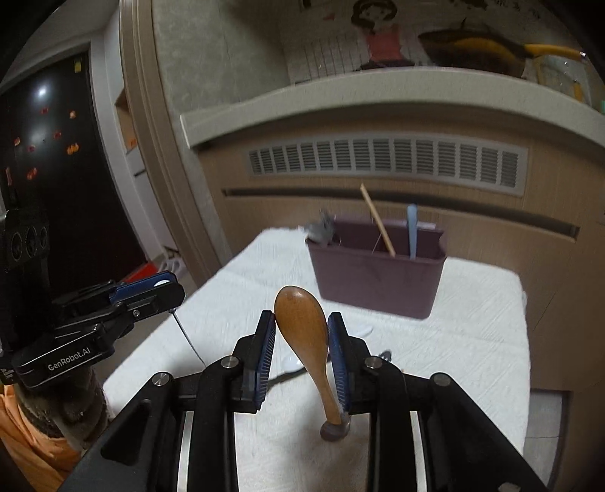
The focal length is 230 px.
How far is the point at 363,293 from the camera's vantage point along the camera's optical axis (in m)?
0.318

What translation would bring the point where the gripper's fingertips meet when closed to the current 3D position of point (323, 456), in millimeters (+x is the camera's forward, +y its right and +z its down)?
(45, 22, 169)

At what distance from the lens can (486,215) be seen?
0.306 m

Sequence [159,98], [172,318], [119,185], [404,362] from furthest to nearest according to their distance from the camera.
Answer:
[119,185], [159,98], [172,318], [404,362]

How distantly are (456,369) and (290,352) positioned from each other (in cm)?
22.3

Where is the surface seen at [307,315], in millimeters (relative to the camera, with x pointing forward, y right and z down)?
(119, 3, 31)

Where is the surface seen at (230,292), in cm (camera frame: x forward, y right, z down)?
(43.2, -13.7, 6.9)

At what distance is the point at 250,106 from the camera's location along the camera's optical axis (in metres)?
0.407

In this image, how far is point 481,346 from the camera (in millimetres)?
224

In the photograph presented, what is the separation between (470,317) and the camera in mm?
266

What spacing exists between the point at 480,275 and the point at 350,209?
28.9cm

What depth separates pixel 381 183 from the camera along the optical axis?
389 mm

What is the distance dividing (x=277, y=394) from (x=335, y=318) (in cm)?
19.6

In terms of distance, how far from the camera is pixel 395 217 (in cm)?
41.4

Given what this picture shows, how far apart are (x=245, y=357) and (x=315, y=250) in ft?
0.793

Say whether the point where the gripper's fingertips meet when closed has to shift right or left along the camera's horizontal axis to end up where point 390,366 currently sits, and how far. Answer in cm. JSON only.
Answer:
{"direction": "right", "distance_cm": 3.2}

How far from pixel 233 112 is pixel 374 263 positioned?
440 mm

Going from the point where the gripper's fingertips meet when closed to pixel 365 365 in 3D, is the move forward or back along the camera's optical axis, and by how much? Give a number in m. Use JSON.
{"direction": "back", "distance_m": 0.051}

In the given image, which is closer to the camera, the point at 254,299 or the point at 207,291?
the point at 254,299

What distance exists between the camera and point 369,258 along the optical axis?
0.911 ft

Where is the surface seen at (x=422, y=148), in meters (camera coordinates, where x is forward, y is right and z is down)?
(0.311, 0.196, -0.174)

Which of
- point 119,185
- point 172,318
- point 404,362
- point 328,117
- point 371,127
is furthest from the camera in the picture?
point 119,185

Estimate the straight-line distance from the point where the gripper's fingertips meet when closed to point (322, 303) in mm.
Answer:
241

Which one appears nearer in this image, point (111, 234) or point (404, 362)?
point (404, 362)

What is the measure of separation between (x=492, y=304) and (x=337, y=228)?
28.6cm

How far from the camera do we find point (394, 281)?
0.278 m

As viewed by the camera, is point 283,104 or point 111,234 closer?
point 283,104
